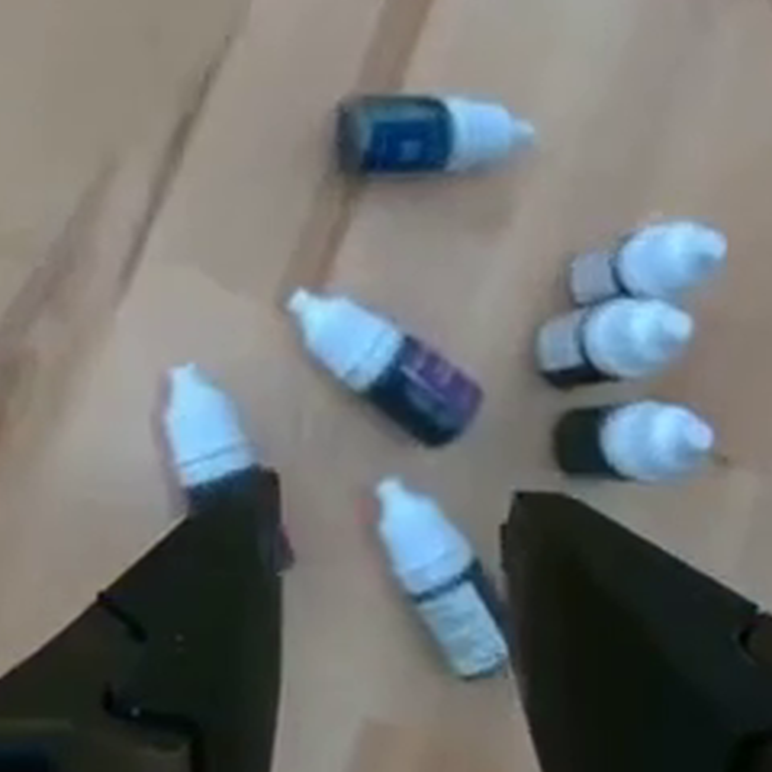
the loose food coloring bottle at (394, 365) measured width: 0.019 m.
max dimension of the loose food coloring bottle at (394, 365): 0.049 m.
